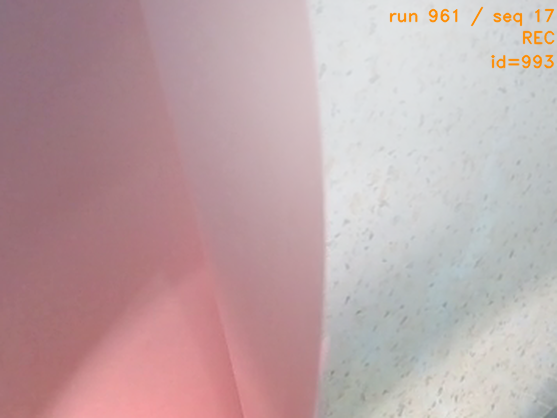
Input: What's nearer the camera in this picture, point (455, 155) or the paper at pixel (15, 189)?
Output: the paper at pixel (15, 189)
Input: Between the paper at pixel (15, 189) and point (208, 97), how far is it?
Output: 3.4 centimetres
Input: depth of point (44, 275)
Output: 10.0 centimetres
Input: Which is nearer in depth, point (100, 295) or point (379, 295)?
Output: point (100, 295)
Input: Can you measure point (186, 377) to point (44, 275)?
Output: 4.5 centimetres
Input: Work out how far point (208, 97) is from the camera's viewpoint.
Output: 10.2 centimetres
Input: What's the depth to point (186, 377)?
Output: 13.2 centimetres
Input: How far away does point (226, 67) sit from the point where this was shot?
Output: 9.9 centimetres
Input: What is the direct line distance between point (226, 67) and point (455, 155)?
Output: 10.3 centimetres
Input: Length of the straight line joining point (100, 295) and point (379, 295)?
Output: 9.5 centimetres
